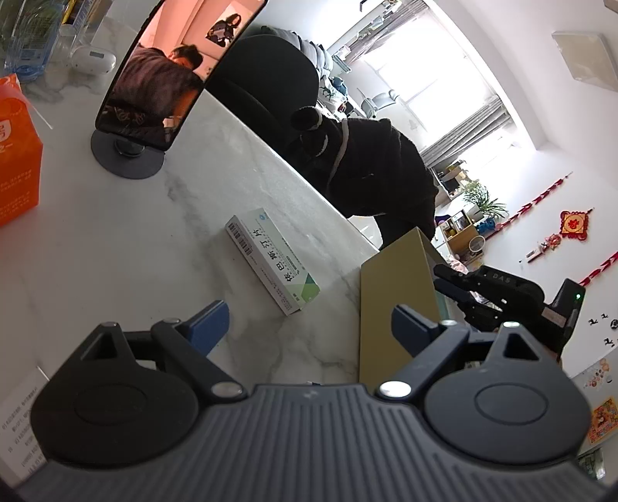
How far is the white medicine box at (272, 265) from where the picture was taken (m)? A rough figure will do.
0.28 metres
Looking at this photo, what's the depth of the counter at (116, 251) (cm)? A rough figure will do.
19 centimetres
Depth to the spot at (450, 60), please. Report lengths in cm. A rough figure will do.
355 centimetres
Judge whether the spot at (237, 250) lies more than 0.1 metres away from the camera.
Yes
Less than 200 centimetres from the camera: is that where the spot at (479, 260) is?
No
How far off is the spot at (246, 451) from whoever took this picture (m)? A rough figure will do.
0.04 metres
